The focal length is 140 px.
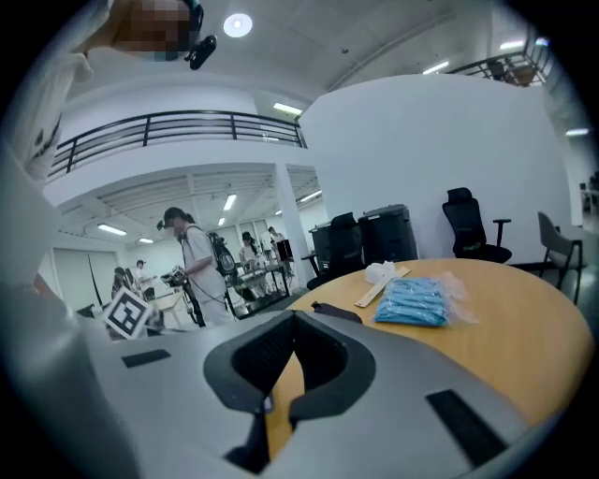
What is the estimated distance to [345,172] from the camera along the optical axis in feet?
7.374

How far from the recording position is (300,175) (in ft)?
12.315

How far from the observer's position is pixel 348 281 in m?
0.671

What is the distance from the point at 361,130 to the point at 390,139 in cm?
50.9

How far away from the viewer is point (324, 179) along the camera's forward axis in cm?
266.4

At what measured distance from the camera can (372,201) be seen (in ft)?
6.609

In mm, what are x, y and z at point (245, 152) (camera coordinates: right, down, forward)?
(-811, -1431, 2002)

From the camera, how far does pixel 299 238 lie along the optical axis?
2.463 m

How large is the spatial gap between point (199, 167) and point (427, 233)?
3323 millimetres

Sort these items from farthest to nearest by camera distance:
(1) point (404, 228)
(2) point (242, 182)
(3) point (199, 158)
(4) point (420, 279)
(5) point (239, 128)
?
(2) point (242, 182), (5) point (239, 128), (3) point (199, 158), (1) point (404, 228), (4) point (420, 279)

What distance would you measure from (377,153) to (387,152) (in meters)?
0.145

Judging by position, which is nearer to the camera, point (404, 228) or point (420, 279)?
point (420, 279)

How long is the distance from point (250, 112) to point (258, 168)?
1.489 m

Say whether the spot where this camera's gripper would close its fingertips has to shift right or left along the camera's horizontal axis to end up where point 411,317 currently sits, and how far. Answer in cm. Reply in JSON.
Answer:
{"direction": "right", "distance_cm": 30.5}

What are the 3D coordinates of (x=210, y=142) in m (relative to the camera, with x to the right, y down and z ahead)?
(-1.301, -1.499, 1.694)

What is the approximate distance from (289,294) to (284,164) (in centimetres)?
231.8

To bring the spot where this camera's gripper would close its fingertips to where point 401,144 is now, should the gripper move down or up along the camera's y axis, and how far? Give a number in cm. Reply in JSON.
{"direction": "up", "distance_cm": 137.0}

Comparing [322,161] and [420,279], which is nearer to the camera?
[420,279]

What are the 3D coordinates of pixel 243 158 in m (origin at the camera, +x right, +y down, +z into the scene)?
(-0.827, -1.317, 1.989)

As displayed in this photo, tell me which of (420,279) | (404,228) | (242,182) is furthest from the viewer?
(242,182)

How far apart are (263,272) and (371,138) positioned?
267.1 centimetres

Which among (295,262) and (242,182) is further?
(242,182)

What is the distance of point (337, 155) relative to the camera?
2.275 meters

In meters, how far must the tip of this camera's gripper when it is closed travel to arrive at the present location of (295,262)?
2.447

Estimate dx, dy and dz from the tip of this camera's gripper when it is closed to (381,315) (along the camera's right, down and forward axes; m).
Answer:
(0.247, 0.157, 0.227)

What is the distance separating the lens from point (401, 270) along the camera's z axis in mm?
553

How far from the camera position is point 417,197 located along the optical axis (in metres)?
1.480
